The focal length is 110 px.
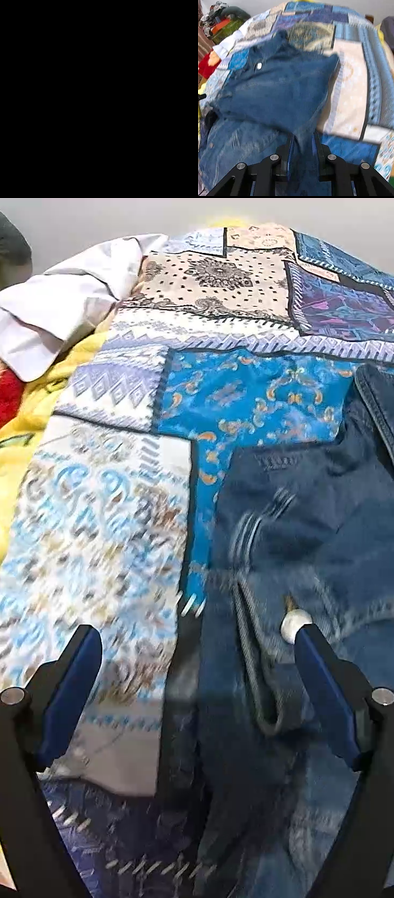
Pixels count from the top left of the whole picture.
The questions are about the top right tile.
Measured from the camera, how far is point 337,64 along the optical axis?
244mm

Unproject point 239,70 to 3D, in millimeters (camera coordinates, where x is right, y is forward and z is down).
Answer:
(-256, 452, -128)

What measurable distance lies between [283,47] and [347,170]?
33.0 centimetres

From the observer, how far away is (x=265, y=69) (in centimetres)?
34.1

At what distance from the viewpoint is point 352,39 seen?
296 mm

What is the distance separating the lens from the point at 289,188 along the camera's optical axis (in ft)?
0.420

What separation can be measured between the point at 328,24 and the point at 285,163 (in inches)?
18.16

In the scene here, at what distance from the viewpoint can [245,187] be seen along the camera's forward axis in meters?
0.049

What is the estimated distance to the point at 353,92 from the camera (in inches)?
8.01

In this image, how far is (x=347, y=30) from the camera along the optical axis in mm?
322

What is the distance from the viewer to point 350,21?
1.157 ft

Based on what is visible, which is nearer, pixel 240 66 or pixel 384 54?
pixel 384 54

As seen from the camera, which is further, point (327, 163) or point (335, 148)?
point (335, 148)

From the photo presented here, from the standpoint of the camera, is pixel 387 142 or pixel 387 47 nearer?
pixel 387 142

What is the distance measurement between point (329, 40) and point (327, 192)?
1.252 ft

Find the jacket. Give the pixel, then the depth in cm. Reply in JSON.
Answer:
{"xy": [275, 93], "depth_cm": 25.3}

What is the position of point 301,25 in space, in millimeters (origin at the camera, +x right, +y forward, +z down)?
(18, 369, -288)

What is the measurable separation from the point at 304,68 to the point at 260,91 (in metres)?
0.129
